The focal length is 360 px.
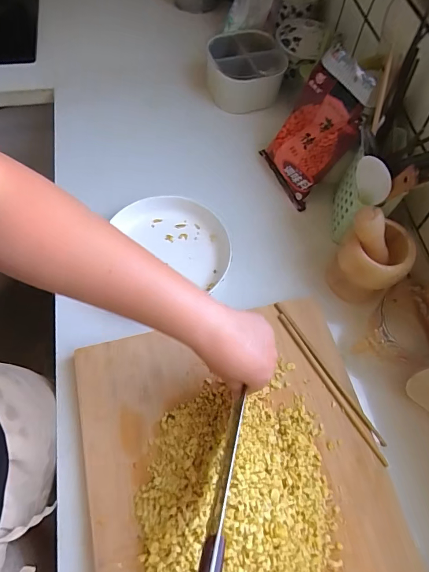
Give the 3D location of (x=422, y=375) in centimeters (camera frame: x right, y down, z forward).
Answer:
(27.9, 11.9, 48.7)

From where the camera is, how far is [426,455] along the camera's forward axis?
50.9 centimetres

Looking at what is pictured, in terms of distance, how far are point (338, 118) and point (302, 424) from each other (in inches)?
18.07

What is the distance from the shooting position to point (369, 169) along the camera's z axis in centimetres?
49.9

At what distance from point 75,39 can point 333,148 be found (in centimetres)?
94.6

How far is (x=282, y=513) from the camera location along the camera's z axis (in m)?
0.416

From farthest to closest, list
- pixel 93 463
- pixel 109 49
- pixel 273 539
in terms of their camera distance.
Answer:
pixel 109 49, pixel 93 463, pixel 273 539

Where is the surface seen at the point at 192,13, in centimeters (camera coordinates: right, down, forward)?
(-5.2, -65.7, 87.7)

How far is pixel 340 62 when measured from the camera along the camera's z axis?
527 millimetres

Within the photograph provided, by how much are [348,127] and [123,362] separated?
47.9 centimetres

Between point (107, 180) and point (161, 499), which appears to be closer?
point (161, 499)

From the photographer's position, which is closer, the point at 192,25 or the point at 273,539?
the point at 273,539

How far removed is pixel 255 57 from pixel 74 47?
685 millimetres

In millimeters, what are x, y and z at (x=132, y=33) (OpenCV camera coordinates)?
(-231, -711, 1023)

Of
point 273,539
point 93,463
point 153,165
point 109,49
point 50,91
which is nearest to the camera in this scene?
point 273,539

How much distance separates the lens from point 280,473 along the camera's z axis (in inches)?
17.28

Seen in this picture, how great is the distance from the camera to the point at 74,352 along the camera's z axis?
1.674ft

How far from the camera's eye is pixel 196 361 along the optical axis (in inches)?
19.74

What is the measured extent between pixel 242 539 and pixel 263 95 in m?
0.749

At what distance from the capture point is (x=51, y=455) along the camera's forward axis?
1.436 feet

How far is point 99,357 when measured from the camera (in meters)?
0.505

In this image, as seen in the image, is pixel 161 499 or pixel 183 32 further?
pixel 183 32

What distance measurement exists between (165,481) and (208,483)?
53mm
